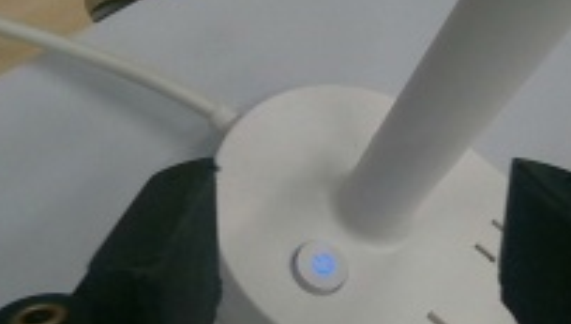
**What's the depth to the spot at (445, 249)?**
~18.8 cm

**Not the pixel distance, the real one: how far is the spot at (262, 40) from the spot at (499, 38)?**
~15.5 cm

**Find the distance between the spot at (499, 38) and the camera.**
~11.8 cm

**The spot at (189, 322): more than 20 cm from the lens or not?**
nope

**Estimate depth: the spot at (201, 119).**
~22.9 cm

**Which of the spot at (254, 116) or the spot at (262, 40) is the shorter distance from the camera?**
the spot at (254, 116)

